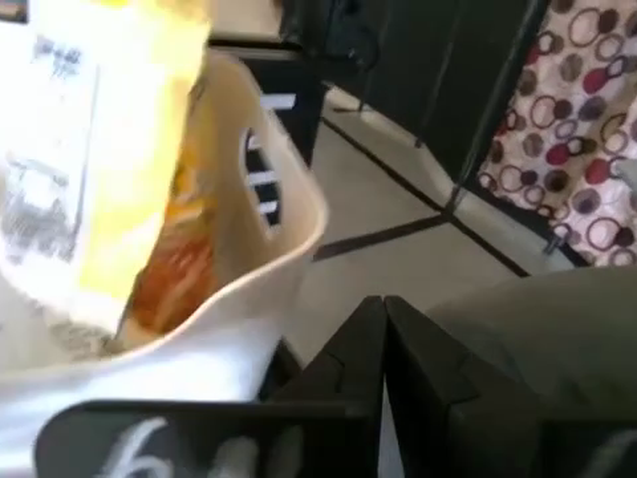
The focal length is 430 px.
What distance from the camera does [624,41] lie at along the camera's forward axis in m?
1.477

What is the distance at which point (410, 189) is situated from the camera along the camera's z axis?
224.1 centimetres

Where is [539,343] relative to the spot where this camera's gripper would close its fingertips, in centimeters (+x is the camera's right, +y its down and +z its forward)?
(26.0, 11.1, 41.1)

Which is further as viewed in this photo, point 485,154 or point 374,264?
point 485,154

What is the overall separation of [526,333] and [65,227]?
1.803ft

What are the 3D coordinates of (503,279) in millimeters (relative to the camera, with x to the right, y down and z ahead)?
(778, 170, 1752)

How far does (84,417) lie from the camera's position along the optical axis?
0.117 ft

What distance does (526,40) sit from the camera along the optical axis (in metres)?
1.777

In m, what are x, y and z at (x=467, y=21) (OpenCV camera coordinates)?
(0.736, -1.068, 2.065)

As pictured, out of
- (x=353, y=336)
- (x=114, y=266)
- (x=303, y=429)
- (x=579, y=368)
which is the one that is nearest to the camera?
(x=303, y=429)

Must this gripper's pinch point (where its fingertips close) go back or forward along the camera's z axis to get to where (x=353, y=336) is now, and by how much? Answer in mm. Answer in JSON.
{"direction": "back", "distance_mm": 28}

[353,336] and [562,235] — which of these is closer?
[353,336]

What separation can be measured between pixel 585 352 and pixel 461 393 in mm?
549

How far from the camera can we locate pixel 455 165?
7.497 ft

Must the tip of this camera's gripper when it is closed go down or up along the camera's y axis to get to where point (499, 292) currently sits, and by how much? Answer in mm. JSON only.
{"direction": "down", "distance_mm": 57}

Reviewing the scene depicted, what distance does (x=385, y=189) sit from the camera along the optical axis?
2185mm

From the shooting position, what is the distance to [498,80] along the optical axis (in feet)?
6.359

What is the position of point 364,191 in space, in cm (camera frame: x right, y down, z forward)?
(22.9, -23.2, 211.3)

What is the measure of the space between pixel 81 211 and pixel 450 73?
241.7 cm

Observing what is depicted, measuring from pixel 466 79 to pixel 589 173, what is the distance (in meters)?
0.795

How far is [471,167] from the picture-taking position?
7.062ft

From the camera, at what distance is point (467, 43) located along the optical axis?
2085 mm

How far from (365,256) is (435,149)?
1048 millimetres

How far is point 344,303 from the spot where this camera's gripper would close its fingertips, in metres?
1.357

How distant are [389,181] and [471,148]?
0.448m

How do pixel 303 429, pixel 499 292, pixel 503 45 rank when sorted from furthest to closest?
pixel 503 45 > pixel 499 292 > pixel 303 429

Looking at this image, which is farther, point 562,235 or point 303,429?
point 562,235
